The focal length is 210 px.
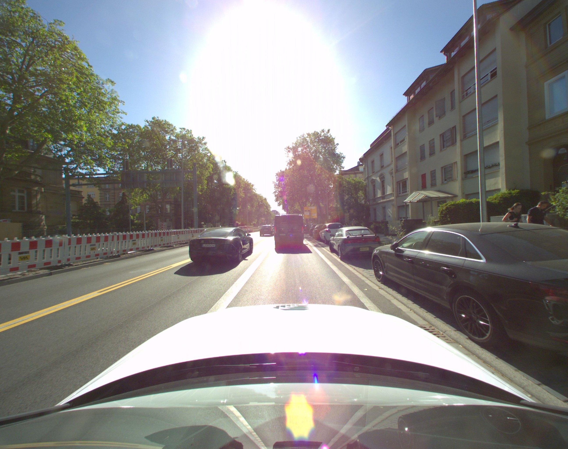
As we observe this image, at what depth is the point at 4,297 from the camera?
4.62 metres

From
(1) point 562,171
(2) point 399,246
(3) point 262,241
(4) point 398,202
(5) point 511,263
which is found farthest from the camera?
(4) point 398,202

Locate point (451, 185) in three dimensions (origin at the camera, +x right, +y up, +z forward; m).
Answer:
(13.43, 3.09, 17.42)

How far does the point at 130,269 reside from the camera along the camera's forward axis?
767cm

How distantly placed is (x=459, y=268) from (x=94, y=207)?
37.2 m

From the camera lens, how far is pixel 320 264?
7.99 m

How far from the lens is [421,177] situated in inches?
838

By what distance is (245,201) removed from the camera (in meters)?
79.9

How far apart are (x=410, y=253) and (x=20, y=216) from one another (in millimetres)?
32876

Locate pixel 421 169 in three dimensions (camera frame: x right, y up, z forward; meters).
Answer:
(13.35, 5.27, 21.25)

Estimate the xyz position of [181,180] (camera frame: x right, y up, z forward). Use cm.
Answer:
(-901, 357, 1800)

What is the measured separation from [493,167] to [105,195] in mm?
75638

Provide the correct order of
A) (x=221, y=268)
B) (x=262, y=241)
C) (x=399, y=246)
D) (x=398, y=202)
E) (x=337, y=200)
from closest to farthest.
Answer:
1. (x=399, y=246)
2. (x=221, y=268)
3. (x=262, y=241)
4. (x=398, y=202)
5. (x=337, y=200)

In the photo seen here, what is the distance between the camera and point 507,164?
40.3 ft

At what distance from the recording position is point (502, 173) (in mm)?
12470

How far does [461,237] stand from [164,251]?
1389 centimetres

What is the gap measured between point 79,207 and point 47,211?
5.15 meters

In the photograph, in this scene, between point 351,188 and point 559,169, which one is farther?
point 351,188

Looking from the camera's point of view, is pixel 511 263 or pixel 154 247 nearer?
pixel 511 263

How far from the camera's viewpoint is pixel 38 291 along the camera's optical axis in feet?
16.5

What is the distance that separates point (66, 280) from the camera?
6086 mm

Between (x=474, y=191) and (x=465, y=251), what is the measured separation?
15.8 m

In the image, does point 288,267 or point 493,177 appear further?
point 493,177
